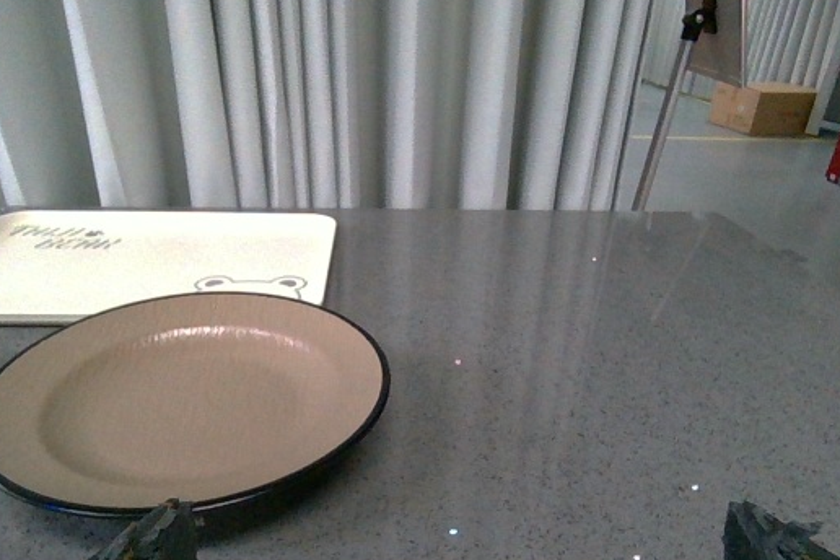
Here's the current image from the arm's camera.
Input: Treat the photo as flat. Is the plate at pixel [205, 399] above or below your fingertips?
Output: Above.
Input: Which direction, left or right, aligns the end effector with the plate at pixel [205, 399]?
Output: Left.
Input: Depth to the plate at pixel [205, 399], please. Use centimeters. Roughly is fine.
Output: About 41 centimeters.
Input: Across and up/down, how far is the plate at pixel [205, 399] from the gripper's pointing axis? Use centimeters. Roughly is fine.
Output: 13 centimeters left, 15 centimeters down.
